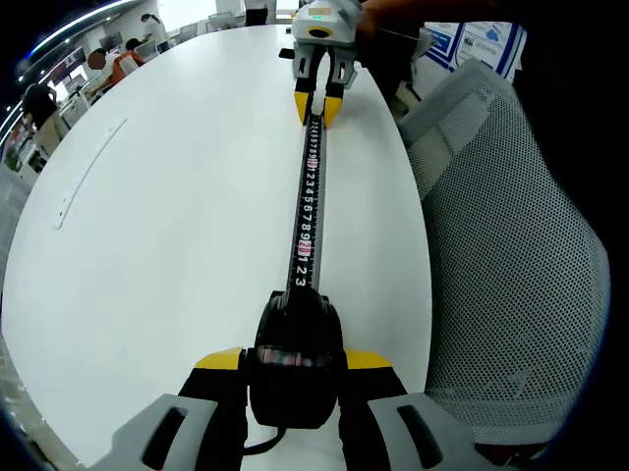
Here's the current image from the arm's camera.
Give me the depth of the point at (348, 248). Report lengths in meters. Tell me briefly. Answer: The point at (348, 248) sits 0.19 meters from the camera.
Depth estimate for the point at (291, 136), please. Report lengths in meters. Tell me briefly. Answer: Looking through the camera, the point at (291, 136) is about 0.24 meters away.
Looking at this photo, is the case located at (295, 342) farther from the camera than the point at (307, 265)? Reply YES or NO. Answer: NO
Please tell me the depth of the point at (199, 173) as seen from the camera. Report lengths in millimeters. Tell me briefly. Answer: From the lens, the point at (199, 173) is about 225 millimeters away.
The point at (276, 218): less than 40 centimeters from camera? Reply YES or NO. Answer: YES
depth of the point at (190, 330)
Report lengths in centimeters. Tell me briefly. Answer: Looking through the camera, the point at (190, 330) is about 16 centimeters away.
